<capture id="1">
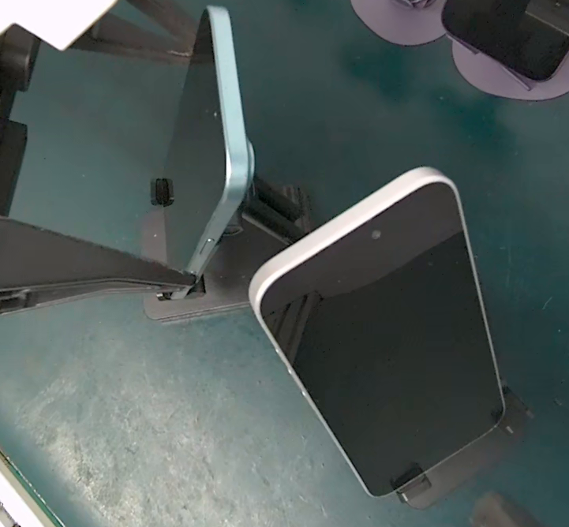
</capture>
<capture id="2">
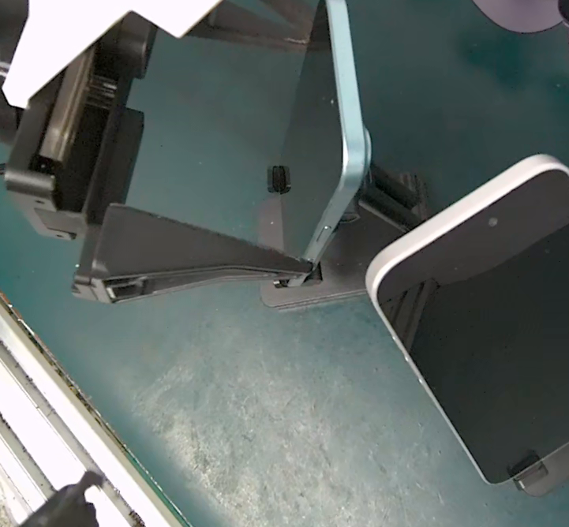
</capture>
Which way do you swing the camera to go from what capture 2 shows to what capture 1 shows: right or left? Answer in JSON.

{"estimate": "right"}

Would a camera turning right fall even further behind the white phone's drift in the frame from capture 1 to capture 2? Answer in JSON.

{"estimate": "no"}

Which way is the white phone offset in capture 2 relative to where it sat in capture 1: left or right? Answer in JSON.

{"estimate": "right"}

